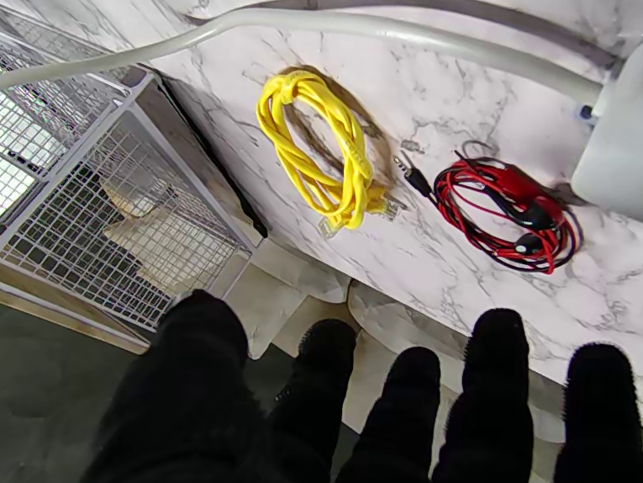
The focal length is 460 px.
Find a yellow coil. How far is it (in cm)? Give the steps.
Pixel: (343, 198)
Edge pixels: (281, 75), (362, 219)
Size in pixels = sqrt((362 - 281)^2 + (219 - 75)^2) = 165 px
Physical size: about 8.8 cm
Depth = focal length * physical size / size in pixels = 460 * 8.8 / 165 = 24.5 cm
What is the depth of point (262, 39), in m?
0.220
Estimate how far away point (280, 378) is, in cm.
76.8
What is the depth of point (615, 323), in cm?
27.1
